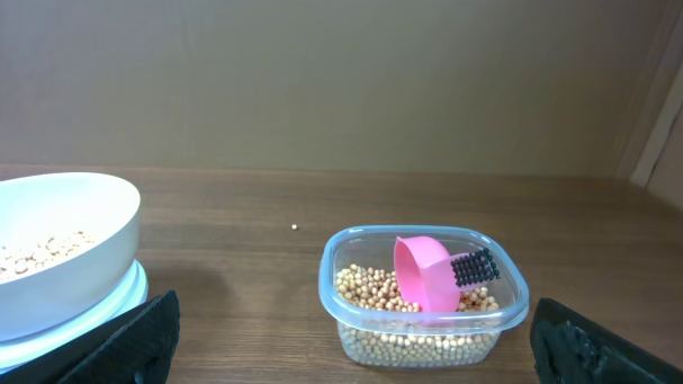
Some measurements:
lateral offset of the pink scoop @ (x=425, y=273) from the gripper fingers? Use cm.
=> Just about 5.0 centimeters right.
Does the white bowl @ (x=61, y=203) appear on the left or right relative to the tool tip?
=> My answer: left.
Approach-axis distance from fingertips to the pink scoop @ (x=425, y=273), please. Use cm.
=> Close to 14.4 centimeters.
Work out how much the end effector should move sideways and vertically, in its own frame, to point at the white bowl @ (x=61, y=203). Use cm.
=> You'd move 28.5 centimeters left and 9.2 centimeters down.
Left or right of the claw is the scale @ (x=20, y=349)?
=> I'd say left.
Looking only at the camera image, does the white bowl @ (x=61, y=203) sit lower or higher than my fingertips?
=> The white bowl @ (x=61, y=203) is higher in the camera image.
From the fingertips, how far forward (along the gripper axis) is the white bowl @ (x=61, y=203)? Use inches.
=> About 9.1 inches.
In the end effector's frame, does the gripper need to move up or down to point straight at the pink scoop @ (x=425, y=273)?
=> Shift down.
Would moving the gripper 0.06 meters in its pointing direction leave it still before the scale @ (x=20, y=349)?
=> yep
